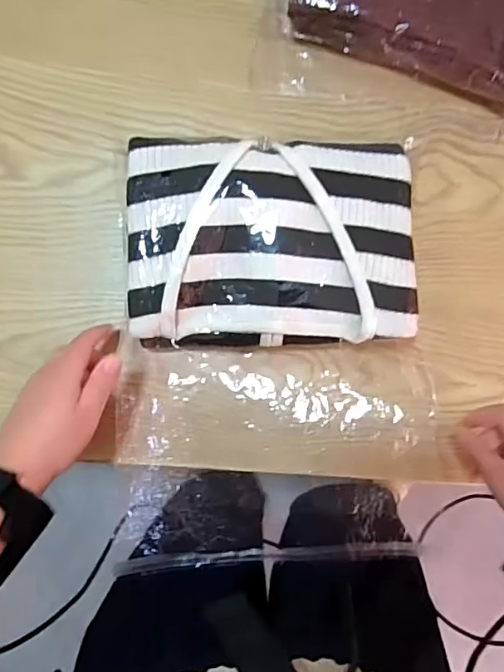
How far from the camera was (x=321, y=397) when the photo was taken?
46.6 centimetres

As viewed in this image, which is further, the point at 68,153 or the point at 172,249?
the point at 68,153

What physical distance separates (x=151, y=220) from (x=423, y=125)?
0.885 feet

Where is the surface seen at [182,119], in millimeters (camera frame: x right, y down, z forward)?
(-63, -197, 493)

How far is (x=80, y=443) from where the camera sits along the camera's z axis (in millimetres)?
397

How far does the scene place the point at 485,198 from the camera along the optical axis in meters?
0.500

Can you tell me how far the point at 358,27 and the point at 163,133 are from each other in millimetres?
194

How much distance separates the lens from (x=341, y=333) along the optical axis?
445 mm

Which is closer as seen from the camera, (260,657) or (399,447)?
(260,657)

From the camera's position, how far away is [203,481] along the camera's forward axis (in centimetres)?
47.8

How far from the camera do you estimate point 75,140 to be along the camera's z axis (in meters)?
0.491

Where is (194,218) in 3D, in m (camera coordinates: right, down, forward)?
(-0.046, -0.094, 0.429)

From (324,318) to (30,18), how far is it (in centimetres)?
37.5

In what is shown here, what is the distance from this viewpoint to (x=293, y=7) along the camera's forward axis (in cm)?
46.5

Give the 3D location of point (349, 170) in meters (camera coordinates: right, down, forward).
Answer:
(0.081, -0.136, 0.436)

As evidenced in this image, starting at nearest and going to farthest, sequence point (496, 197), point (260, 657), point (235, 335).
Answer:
point (260, 657)
point (235, 335)
point (496, 197)

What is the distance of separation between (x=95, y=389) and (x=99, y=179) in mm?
203

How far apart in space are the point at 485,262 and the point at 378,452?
211 millimetres

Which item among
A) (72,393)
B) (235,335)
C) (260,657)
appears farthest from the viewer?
(235,335)

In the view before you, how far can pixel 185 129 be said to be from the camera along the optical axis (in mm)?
490

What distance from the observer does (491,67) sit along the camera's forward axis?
17.94 inches

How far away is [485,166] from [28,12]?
440 mm
